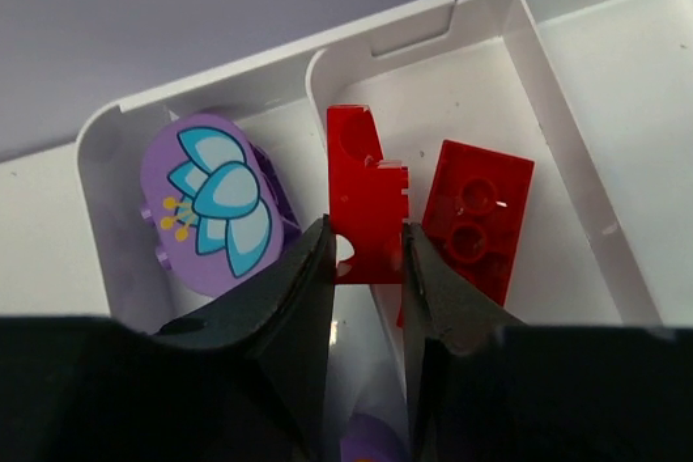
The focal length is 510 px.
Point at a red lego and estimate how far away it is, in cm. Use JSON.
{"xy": [369, 202], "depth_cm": 13.4}
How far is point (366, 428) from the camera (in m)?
0.160
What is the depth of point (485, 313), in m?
0.082
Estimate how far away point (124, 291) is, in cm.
16.3
